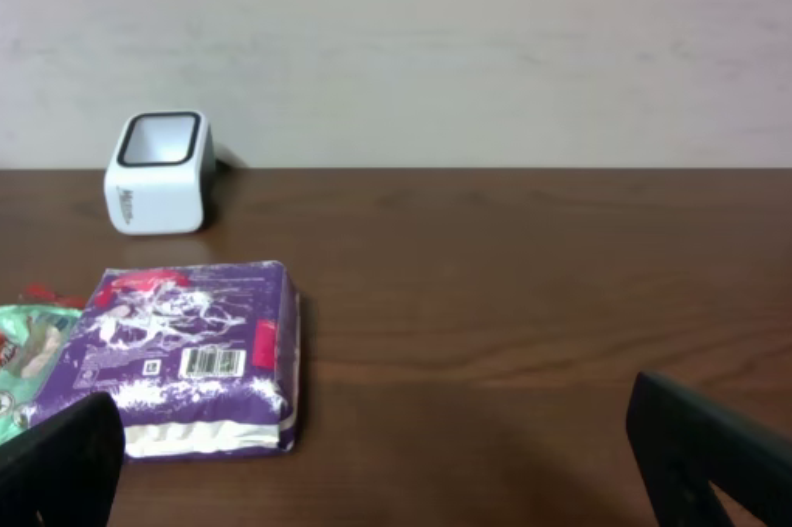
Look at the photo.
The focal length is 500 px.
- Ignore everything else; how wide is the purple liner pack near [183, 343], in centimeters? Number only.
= 12.5
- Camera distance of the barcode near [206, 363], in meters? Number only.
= 0.254
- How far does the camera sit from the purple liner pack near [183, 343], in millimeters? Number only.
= 264
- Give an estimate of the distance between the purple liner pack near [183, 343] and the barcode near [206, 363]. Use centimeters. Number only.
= 2.0
